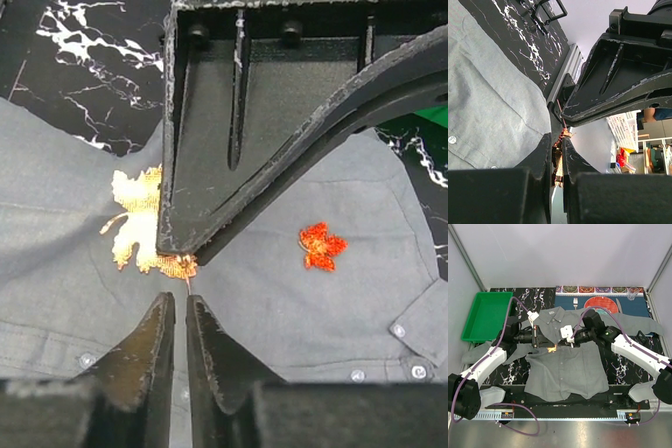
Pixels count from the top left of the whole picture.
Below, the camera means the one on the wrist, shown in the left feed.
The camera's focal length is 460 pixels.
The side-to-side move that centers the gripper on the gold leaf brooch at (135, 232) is 1.5 cm to the left.
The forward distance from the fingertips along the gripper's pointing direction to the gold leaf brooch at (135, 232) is 2.3 cm.
